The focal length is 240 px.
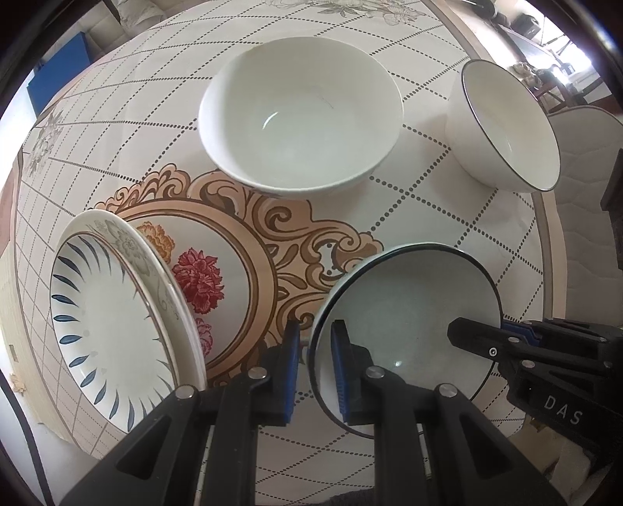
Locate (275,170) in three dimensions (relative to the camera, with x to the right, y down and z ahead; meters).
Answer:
(-0.028, -0.069, 0.163)

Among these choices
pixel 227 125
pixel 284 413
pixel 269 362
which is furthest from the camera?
pixel 227 125

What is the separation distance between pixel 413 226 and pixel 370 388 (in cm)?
12.9

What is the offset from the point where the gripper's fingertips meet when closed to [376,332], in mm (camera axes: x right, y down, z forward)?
(39, 8, 10)

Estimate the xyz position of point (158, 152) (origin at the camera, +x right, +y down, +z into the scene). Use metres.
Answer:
(-0.138, -0.100, 0.162)

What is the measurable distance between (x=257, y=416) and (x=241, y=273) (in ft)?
0.381

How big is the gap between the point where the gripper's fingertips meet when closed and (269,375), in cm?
5.6

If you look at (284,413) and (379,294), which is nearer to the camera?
(284,413)

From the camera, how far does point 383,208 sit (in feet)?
0.541

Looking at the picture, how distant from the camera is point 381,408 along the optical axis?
0.205 feet

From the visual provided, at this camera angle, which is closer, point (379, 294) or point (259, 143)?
point (379, 294)

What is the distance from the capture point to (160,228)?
0.165 metres

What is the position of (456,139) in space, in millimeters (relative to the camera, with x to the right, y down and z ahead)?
(112, -98, 143)

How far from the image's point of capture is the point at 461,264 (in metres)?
0.110

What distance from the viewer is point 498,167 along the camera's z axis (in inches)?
4.41

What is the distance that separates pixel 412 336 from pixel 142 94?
342 mm

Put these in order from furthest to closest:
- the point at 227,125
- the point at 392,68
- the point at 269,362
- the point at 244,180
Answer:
the point at 392,68 → the point at 227,125 → the point at 244,180 → the point at 269,362

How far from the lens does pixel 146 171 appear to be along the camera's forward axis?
0.163m

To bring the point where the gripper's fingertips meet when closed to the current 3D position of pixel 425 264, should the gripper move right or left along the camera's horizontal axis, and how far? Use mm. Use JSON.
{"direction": "right", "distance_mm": 62}

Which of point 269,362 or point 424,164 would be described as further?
point 424,164

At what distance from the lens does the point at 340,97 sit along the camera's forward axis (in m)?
0.153

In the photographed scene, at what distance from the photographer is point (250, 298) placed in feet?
0.551

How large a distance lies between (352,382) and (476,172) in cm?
18.0

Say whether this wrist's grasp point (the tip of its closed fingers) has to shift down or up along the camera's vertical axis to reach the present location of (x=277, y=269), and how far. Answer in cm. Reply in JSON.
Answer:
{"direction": "up", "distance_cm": 3.1}

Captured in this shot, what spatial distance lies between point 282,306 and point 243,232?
60mm

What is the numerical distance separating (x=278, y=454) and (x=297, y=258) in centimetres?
18.8

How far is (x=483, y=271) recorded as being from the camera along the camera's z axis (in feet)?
0.341
